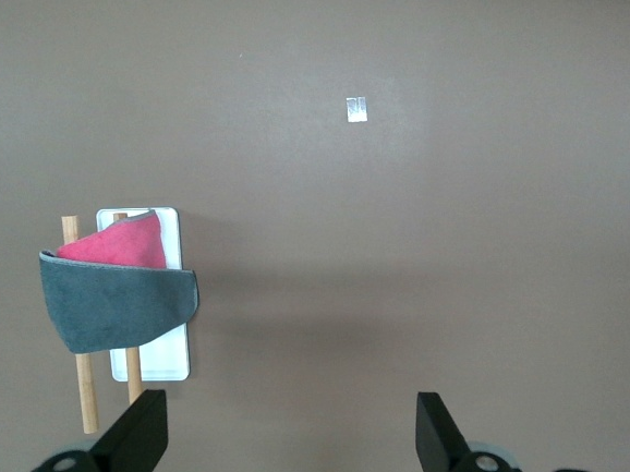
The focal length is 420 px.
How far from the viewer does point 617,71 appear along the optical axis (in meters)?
0.52

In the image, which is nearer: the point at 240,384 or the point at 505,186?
the point at 505,186

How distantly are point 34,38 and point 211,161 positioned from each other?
26.8 cm

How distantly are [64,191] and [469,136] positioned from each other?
0.53 m

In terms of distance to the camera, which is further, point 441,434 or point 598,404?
point 598,404

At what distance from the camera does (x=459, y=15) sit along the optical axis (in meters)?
0.52

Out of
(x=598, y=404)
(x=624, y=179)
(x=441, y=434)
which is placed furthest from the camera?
(x=598, y=404)

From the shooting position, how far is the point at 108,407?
0.60m

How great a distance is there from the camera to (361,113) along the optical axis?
0.54 metres

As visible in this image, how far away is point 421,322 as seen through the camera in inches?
22.46

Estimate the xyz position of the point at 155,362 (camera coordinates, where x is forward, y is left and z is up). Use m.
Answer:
(0.580, 0.220, -0.174)

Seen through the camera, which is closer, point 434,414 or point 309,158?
point 434,414

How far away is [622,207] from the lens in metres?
0.55

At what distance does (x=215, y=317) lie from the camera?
22.72 inches

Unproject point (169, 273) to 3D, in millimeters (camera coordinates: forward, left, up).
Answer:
(519, 178, -45)

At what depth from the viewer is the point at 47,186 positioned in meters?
0.56

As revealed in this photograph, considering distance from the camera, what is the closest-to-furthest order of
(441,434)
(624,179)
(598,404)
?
(441,434) → (624,179) → (598,404)

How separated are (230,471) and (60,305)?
349mm

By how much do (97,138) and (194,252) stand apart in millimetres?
192

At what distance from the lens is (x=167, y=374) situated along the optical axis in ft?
1.91

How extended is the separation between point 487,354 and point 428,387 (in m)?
0.09

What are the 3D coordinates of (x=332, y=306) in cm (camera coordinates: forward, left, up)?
(57.1, -2.4, -9.6)

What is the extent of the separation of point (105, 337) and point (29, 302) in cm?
21.1
